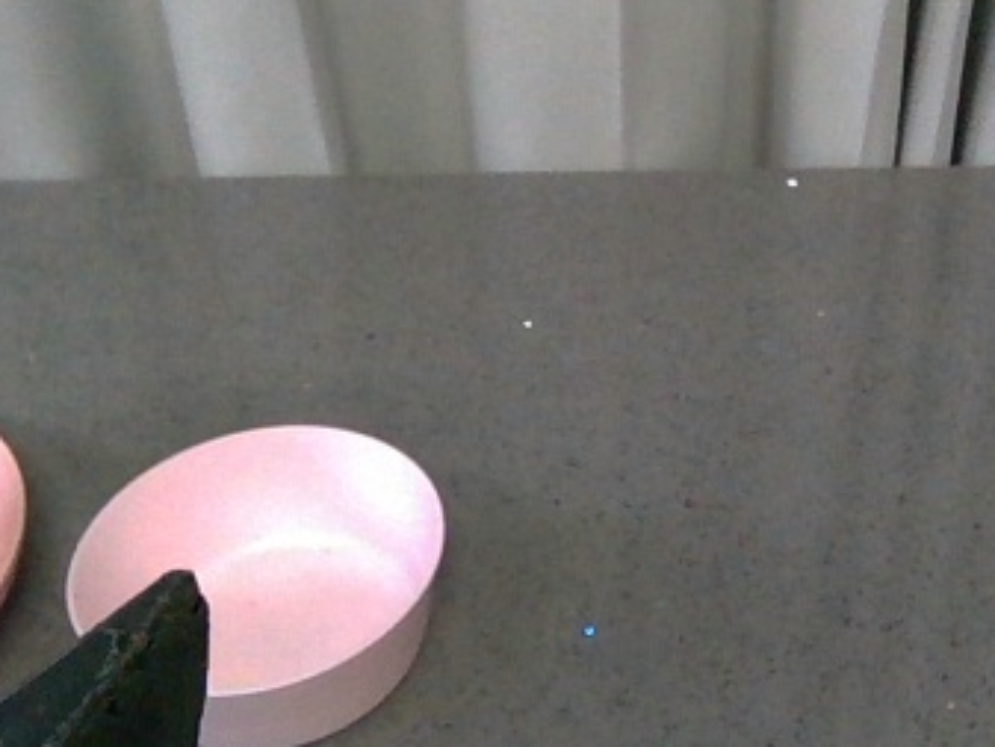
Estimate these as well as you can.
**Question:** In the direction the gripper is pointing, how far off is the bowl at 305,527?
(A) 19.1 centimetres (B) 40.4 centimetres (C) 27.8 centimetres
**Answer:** C

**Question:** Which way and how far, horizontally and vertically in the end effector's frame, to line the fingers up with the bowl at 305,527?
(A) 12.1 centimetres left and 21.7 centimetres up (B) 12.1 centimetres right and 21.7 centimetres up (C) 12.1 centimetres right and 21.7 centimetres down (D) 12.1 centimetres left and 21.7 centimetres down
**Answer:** D

